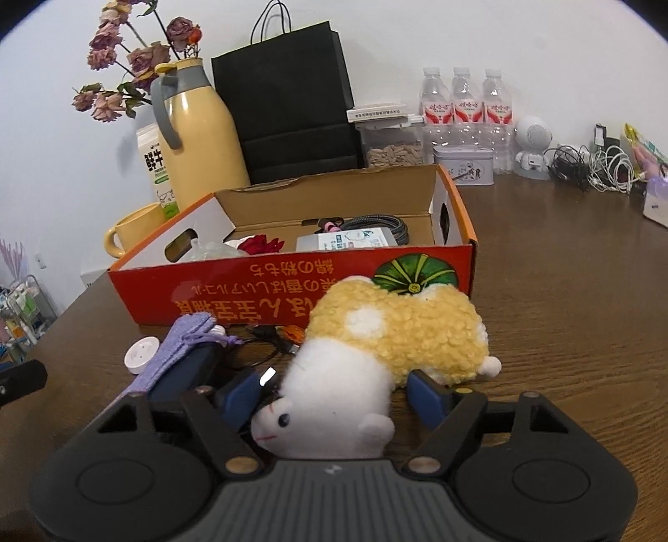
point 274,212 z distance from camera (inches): 17.0
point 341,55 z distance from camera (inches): 17.3
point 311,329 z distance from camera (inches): 6.6
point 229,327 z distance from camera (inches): 10.1
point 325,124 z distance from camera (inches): 19.2
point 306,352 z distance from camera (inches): 6.0
